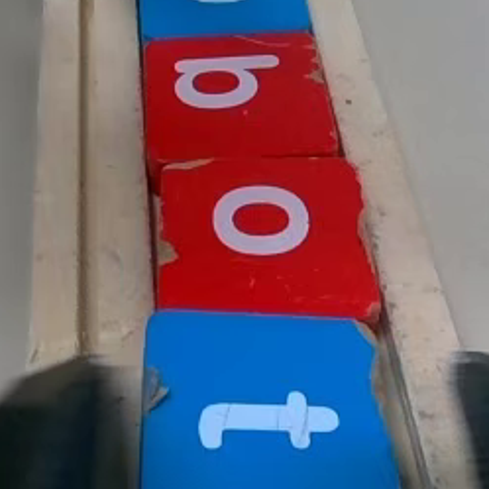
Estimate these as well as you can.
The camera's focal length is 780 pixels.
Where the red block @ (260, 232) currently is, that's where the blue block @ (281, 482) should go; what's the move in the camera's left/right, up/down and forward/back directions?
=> 0.1 cm left, 3.0 cm up, 2.3 cm forward
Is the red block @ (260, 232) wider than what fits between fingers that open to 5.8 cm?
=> Nope
